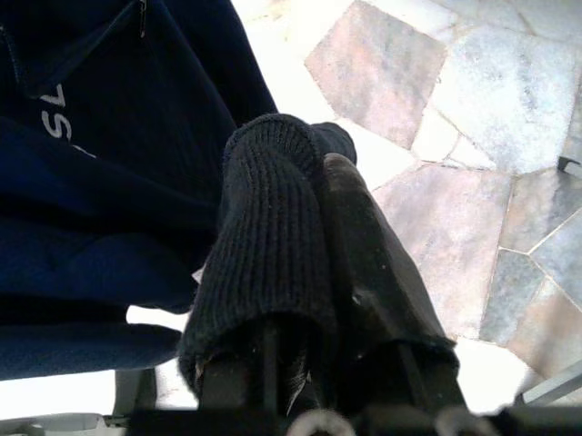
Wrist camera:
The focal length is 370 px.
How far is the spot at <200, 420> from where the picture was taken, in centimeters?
6.0 centimeters
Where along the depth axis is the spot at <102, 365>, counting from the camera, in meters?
0.187 meters
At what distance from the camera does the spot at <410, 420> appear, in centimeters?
6.3 centimeters
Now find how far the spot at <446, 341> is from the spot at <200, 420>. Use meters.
0.056 meters
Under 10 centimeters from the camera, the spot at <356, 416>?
yes
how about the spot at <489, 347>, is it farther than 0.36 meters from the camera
yes
